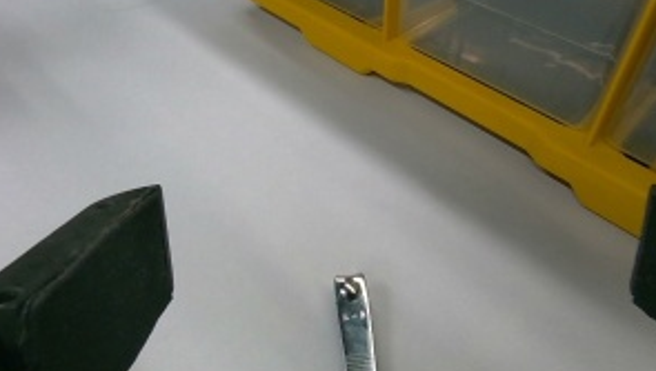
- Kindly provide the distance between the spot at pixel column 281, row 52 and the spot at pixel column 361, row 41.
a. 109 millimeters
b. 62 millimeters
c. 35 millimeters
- b
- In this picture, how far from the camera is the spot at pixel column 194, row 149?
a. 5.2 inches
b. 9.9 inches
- b
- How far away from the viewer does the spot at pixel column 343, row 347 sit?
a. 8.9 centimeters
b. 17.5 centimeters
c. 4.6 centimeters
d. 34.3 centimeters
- b
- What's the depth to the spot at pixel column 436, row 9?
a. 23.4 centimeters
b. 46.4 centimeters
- a
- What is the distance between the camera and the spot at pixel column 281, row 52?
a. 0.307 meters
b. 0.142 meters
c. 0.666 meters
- a
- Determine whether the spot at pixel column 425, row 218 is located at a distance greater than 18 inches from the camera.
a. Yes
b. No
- b
